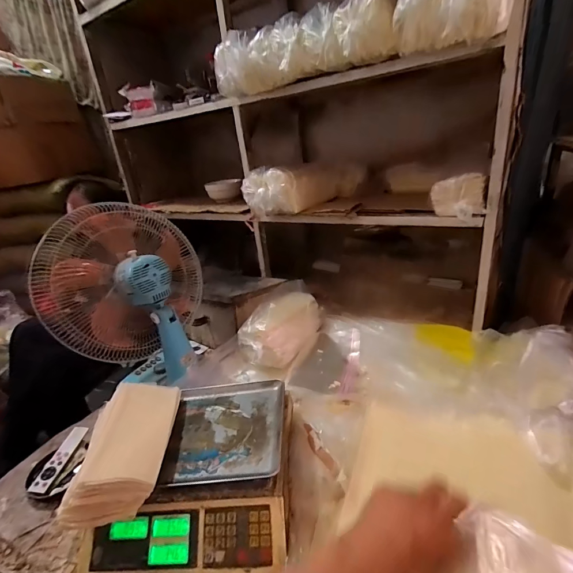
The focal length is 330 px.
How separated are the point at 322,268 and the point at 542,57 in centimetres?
110.7

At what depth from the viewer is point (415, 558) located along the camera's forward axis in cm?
27.6

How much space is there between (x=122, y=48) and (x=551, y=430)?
5.740 feet

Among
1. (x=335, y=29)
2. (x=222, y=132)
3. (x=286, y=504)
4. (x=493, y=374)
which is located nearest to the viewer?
(x=286, y=504)

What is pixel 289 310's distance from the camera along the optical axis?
3.340 feet

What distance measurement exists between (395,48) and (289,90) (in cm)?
32.9

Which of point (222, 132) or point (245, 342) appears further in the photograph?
point (222, 132)

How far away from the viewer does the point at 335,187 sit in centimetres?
115.1

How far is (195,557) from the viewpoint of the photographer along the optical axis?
0.507 m

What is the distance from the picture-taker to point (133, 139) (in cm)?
156.7

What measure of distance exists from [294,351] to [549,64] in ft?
3.969

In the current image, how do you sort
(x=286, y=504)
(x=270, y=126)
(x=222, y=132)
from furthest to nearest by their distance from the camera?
(x=222, y=132) → (x=270, y=126) → (x=286, y=504)

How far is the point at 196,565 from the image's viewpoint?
1.647 feet

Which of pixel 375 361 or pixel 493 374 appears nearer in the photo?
pixel 493 374

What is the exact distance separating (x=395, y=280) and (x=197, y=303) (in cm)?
85.2

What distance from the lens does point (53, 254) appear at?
79.4cm

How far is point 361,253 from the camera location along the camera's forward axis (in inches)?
59.68

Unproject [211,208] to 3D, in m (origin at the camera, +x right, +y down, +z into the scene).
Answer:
(-0.309, -0.321, 1.383)

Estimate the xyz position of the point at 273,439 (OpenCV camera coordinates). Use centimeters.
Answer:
(-2.3, 27.1, 59.3)

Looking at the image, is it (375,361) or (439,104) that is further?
(439,104)

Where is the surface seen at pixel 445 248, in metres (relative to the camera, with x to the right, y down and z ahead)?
(0.636, -0.151, 1.338)

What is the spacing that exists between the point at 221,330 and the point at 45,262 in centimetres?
54.5

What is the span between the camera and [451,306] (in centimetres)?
124.3
